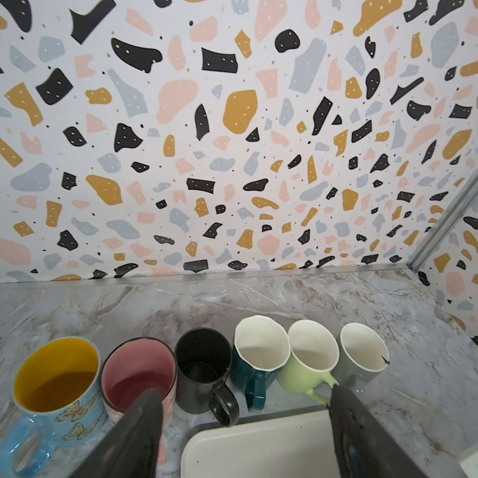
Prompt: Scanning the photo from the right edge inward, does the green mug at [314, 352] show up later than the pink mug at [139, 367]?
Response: No

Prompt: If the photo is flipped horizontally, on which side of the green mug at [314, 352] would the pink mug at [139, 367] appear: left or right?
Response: Right

